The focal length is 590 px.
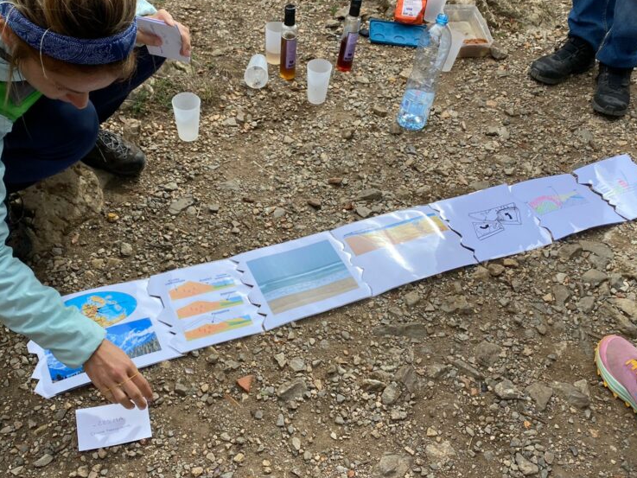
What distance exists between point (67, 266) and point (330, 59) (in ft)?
6.57

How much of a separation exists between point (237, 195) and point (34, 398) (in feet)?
3.99

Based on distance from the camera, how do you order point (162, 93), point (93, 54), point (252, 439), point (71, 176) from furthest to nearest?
point (162, 93) → point (71, 176) → point (252, 439) → point (93, 54)

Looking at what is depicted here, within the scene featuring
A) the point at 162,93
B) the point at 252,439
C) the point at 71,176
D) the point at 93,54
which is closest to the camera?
the point at 93,54

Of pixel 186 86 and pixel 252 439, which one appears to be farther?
pixel 186 86

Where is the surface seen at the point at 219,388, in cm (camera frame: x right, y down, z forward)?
(-35, 52, 203)

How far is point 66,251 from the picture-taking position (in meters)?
2.32

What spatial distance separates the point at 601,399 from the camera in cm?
217

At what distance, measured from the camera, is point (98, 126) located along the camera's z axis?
7.07ft

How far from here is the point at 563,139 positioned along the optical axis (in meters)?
3.20

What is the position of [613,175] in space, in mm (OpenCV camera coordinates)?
(1446, -315, 3019)

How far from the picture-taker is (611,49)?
132 inches

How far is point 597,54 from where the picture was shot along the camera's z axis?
3.48 meters

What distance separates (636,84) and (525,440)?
2.51 meters

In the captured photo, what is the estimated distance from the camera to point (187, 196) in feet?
8.62

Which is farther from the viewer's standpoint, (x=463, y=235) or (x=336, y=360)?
(x=463, y=235)

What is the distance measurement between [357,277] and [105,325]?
3.29ft

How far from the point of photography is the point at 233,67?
3301 millimetres

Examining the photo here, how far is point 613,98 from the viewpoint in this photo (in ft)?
11.0

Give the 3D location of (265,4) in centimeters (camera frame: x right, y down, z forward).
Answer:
(-34, -151, 379)

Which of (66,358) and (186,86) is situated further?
(186,86)

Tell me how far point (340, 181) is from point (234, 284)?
0.79 m

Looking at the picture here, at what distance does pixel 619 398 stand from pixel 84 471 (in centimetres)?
184
